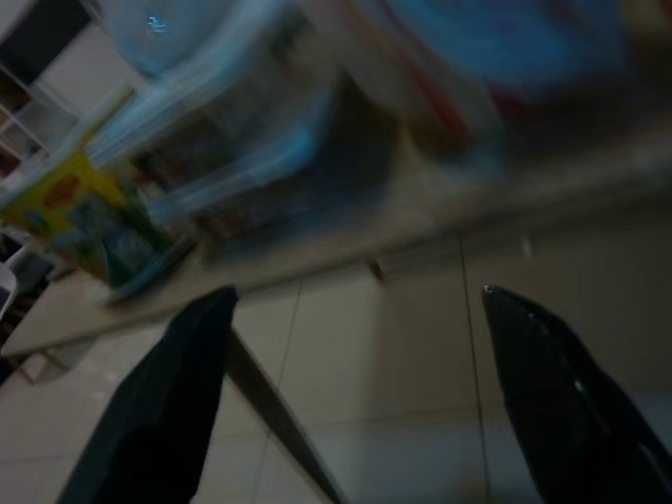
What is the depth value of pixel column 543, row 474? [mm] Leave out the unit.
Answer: 76
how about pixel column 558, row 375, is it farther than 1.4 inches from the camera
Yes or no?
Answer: yes
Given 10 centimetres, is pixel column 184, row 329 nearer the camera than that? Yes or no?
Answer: yes
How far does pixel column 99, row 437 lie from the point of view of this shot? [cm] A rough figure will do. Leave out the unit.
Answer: 6
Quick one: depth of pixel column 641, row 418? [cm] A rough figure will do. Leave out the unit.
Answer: 6
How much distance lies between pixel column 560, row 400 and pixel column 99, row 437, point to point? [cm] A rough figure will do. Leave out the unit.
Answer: 7
